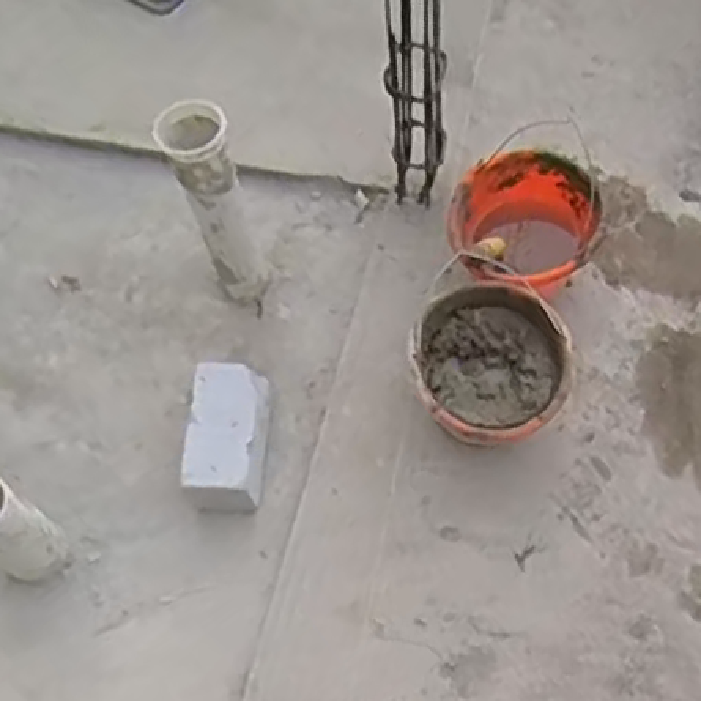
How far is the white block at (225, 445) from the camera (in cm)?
137.8
